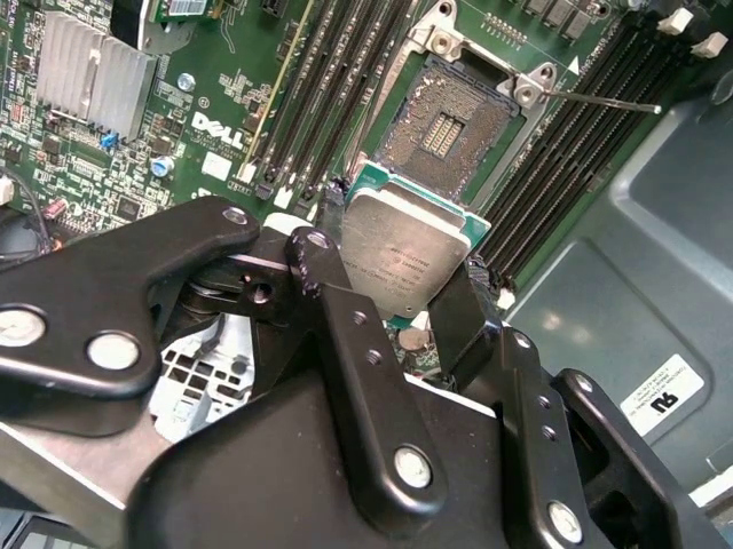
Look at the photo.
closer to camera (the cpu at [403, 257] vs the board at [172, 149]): the cpu
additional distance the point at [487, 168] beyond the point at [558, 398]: 13.4 centimeters
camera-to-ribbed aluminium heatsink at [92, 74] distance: 20.5 centimeters
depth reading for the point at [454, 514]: 6.7 centimeters
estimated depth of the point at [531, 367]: 10.8 centimeters
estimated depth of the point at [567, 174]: 22.9 centimeters
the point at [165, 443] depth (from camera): 6.3 centimeters
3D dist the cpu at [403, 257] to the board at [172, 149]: 15.0 centimeters
